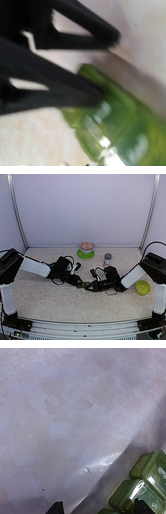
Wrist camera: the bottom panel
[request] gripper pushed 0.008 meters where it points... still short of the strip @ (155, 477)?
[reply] yes
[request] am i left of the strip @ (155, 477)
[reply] yes
